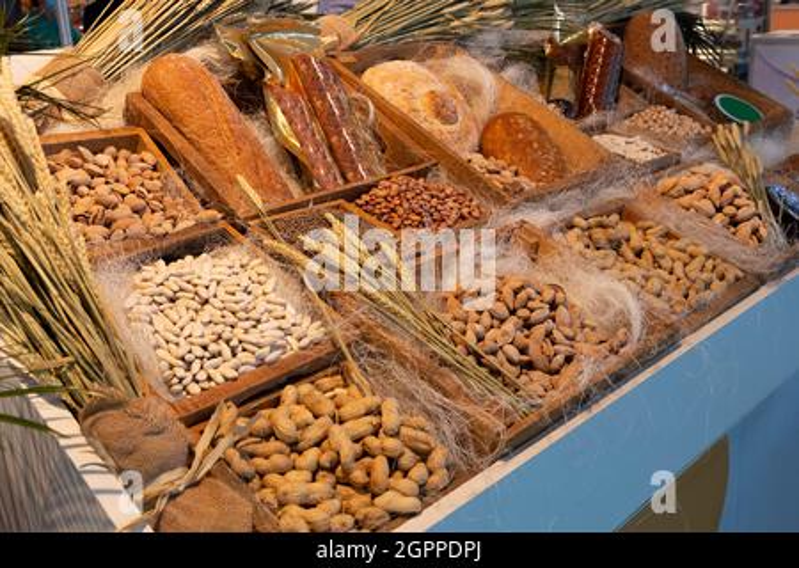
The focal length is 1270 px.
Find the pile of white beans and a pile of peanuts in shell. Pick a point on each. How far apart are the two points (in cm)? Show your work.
Pile of white beans: at (215, 318), depth ≈ 128.5 cm
Pile of peanuts in shell: at (338, 458), depth ≈ 117.7 cm
Gap in the image plane ≈ 18.2 cm
Depth gap = 128.5 - 117.7 = 10.8 cm
Distance = √(gap in the image plane² + depth gap²) = √(18.2² + 10.8²) = 21.2 cm
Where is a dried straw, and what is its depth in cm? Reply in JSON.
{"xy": [746, 171], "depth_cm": 173.3}
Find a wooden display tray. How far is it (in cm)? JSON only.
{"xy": [213, 178], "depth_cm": 147.8}
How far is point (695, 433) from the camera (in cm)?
141.8
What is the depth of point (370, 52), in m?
1.836
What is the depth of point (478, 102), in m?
1.850
